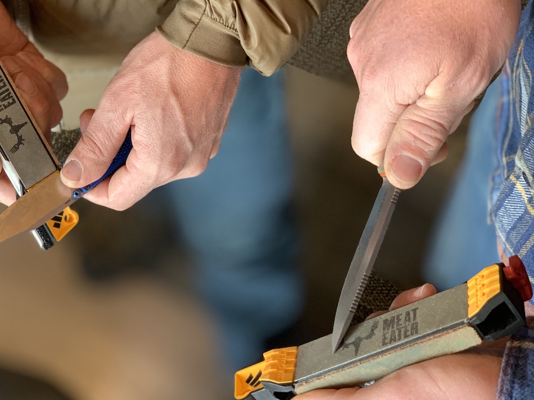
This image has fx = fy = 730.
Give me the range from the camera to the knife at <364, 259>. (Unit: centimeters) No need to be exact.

Somewhere near 43 centimeters.

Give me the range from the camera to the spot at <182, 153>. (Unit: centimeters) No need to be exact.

Somewhere near 52 centimeters.

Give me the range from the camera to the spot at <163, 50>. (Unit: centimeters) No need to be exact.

Somewhere near 50 centimeters.

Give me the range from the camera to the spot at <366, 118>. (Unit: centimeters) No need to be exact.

Somewhere near 45 centimeters.

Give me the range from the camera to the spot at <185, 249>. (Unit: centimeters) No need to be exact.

Somewhere near 69 centimeters.

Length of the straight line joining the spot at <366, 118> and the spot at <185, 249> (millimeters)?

Looks like 286 millimeters.

